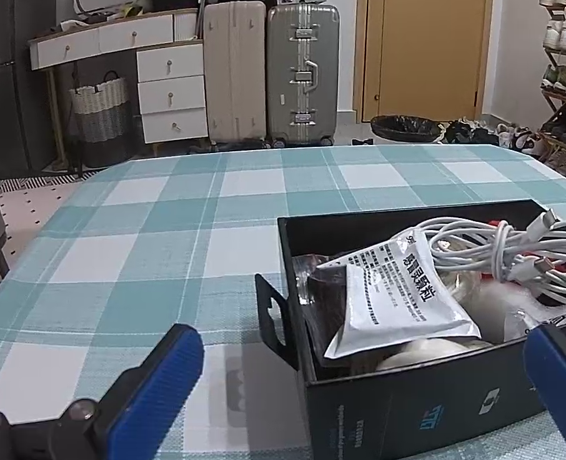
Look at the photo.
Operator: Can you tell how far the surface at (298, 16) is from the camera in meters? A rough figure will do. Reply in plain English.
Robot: Roughly 1.6 meters from the viewpoint.
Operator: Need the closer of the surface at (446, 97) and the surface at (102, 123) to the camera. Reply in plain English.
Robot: That would be the surface at (102, 123).
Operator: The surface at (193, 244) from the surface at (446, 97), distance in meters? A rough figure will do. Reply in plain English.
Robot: My estimate is 2.5 meters.
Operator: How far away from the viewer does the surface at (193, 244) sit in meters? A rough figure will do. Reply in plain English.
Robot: 0.3 meters or so.
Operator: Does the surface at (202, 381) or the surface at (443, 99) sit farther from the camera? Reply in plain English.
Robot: That would be the surface at (443, 99).
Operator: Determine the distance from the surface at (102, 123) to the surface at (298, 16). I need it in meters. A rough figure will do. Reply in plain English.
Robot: I'd say 1.1 meters.
